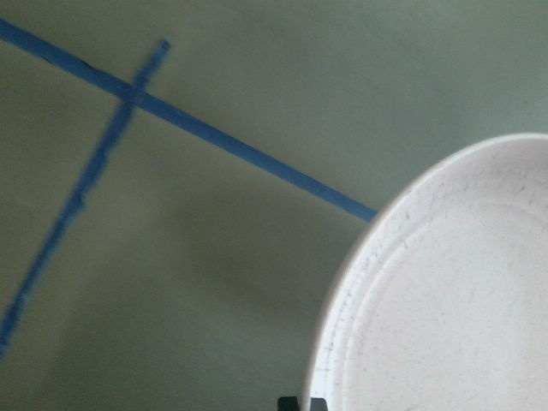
**Question:** From the camera, how far is the surface at (15, 98)? In cm, please. Round it. Return JSON.
**Answer:** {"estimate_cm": 22}

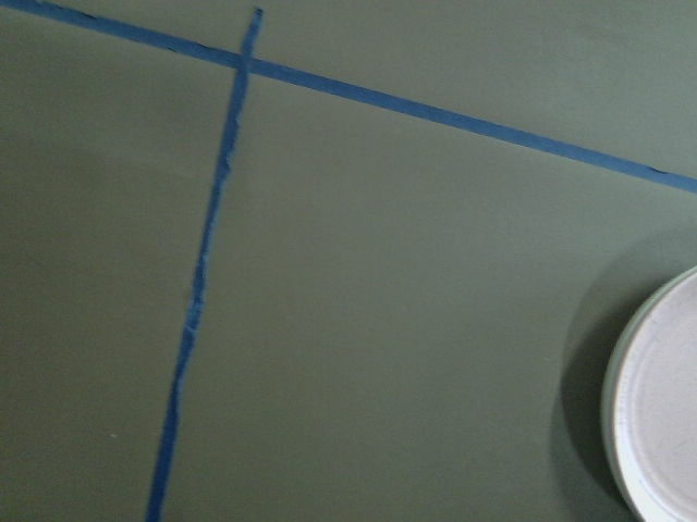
**Question:** From the camera, how far is the surface at (218, 270)? In cm, please. Round it. Return JSON.
**Answer:** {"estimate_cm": 34}

